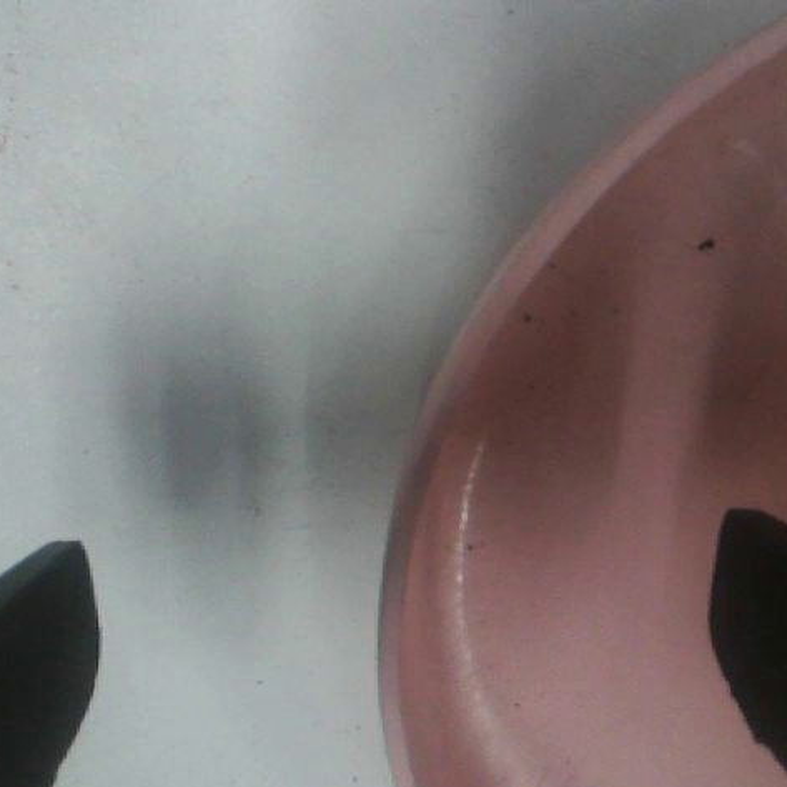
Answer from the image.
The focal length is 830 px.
**Question:** Is the pink plate located at (692,333) found on the right side of the jaws from the camera's view? Return a boolean.
**Answer:** True

**Question:** What's the approach-axis offset to the pink plate located at (692,333) from the fingertips (m)?
**Answer:** 0.028 m

